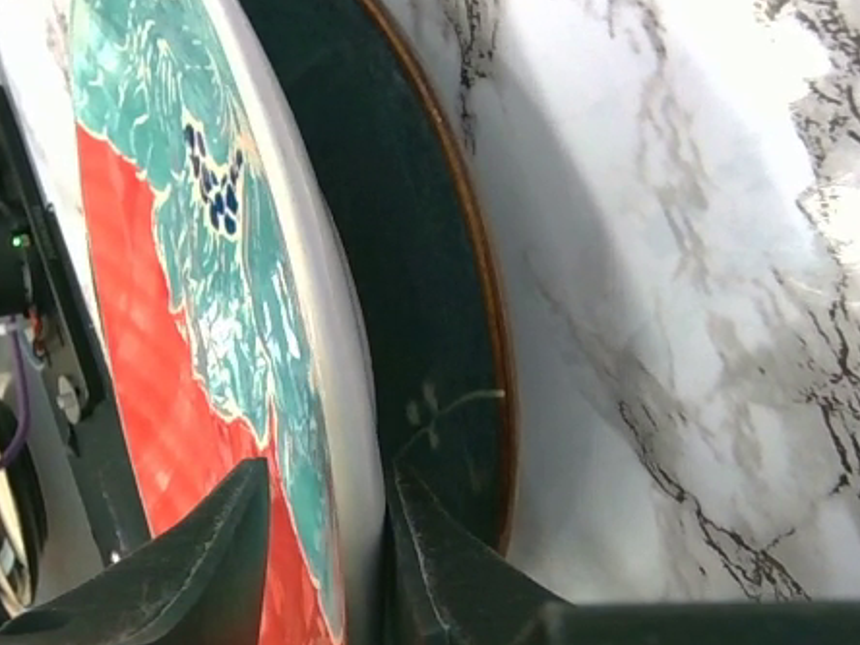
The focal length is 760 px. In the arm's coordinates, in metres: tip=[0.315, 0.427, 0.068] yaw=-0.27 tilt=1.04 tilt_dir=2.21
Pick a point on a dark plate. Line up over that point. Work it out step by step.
Dark plate: at (407, 256)
Where the gripper would land: (444, 436)
Gap right in the image ≈ -0.009 m
Gap up in the image ≈ 0.039 m
Image right, in the arm's axes = (cos(yaw), sin(yaw)) = (cos(-0.27), sin(-0.27)) = (0.964, -0.267)
Image up, in the arm's axes = (-sin(yaw), cos(yaw)) = (0.267, 0.964)
Move = gap right × image right + gap up × image up = -0.009 × (0.964, -0.267) + 0.039 × (0.267, 0.964) = (0.002, 0.040) m
New position = tip + move = (0.315, 0.427) + (0.002, 0.040) = (0.317, 0.467) m
Distance to move = √(0.002² + 0.040²) = 0.040 m
Lined up already (within 0.02 m)? 0.040 ≥ 0.02, so no
